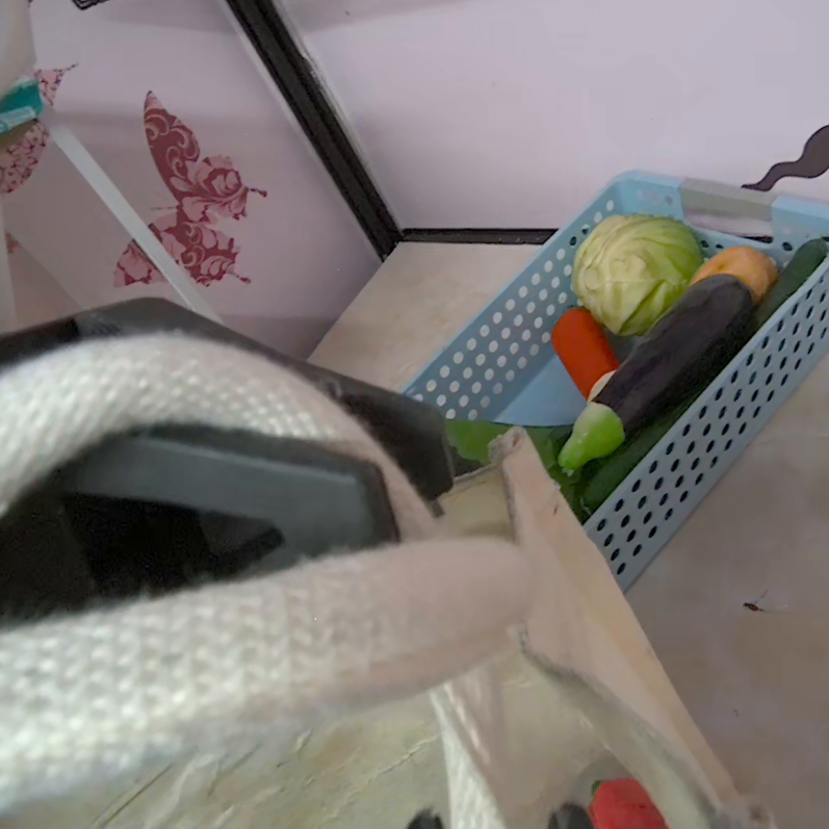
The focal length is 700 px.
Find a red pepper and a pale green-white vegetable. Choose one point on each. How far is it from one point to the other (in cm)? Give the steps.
Red pepper: pixel (580, 340), depth ~ 54.2 cm
Pale green-white vegetable: pixel (643, 254), depth ~ 50.3 cm
Difference in the image plane ~ 6.6 cm
Depth difference = 54.2 - 50.3 = 3.9 cm
Total distance = sqrt(difference in the image plane**2 + depth difference**2) = sqrt(6.6**2 + 3.9**2) = 7.7 cm
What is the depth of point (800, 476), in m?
0.439
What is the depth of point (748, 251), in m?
0.463
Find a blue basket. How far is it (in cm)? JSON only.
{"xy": [497, 376], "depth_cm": 56.8}
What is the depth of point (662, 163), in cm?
62.6
